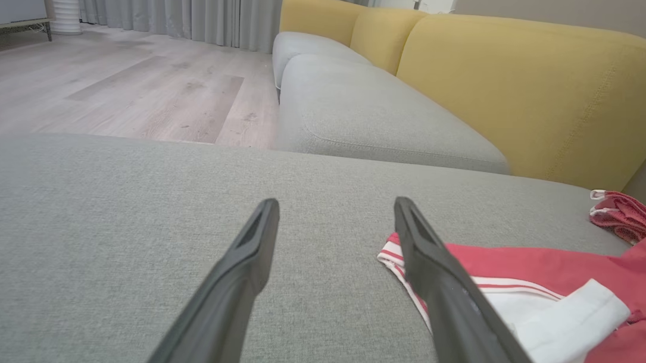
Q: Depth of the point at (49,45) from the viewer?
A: 208.1 centimeters
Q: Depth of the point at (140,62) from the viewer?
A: 209.0 centimeters
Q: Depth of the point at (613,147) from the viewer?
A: 64.0 centimeters
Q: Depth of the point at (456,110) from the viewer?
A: 103.6 centimeters
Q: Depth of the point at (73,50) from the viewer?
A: 205.7 centimeters
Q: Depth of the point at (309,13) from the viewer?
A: 256.6 centimeters
